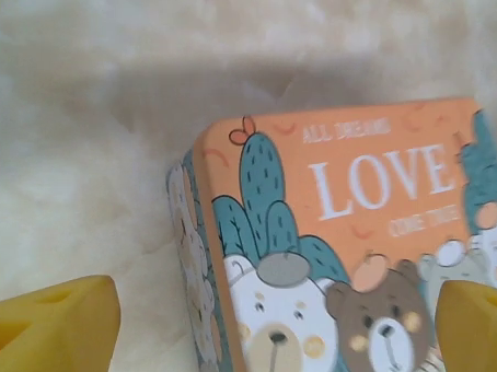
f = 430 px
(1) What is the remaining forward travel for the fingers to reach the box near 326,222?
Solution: 8.1 centimeters
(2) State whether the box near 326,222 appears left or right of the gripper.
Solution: right
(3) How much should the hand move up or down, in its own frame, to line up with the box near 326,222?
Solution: 3.9 centimeters down
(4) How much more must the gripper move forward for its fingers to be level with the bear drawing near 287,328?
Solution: 4.6 centimeters
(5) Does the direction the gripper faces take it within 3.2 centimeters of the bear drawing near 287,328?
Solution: no
